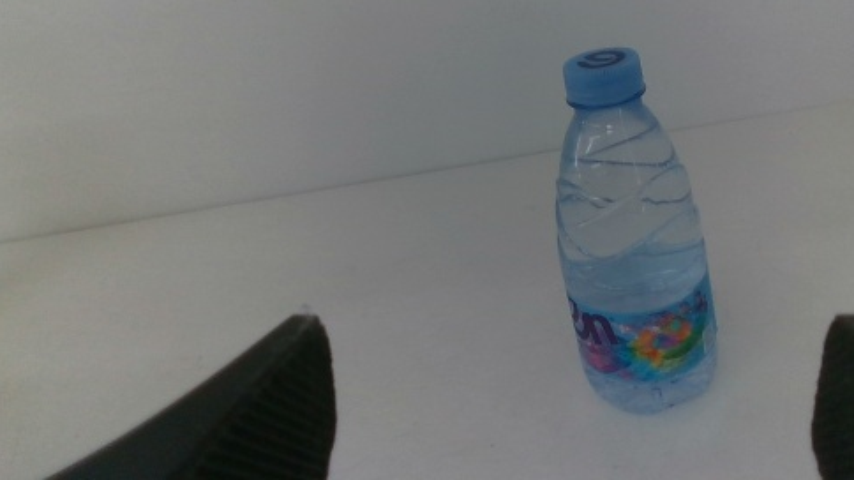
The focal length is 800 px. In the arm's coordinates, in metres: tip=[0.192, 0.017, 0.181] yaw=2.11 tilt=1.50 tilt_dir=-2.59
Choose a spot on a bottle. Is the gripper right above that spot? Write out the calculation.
Bottle: pixel (629, 232)
Spot straight below the gripper: below the image
Offset right in the image ≈ 0.019 m
Offset up in the image ≈ 0.196 m
Image right, in the arm's axes = (cos(yaw), sin(yaw)) = (cos(2.11), sin(2.11)) = (-0.513, 0.858)
Image up, in the arm's axes = (-sin(yaw), cos(yaw)) = (-0.858, -0.513)
Move = offset right × image right + offset up × image up = 0.019 × (-0.513, 0.858) + 0.196 × (-0.858, -0.513) = (-0.178, -0.084) m
New position = tip + move = (0.192, 0.017) + (-0.178, -0.084) = (0.014, -0.067) m
Distance to move = √((-0.178)² + (-0.084)²) = 0.197 m
Lined up (within 0.02 m)? 0.197 ≥ 0.02, so no
